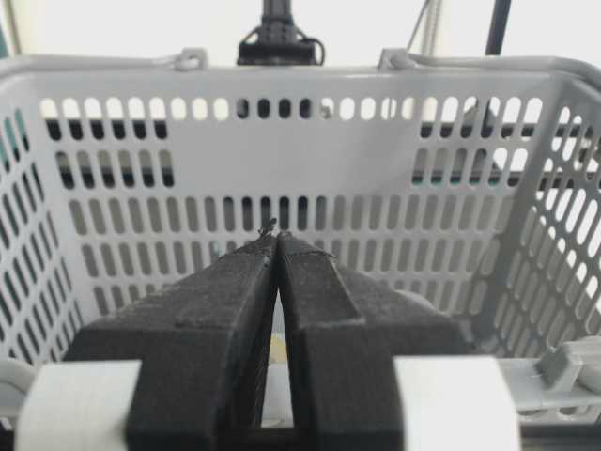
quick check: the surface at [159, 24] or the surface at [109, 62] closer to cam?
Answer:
surface at [109, 62]
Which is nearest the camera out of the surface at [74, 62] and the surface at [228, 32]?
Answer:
surface at [74, 62]
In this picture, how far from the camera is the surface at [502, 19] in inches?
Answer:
41
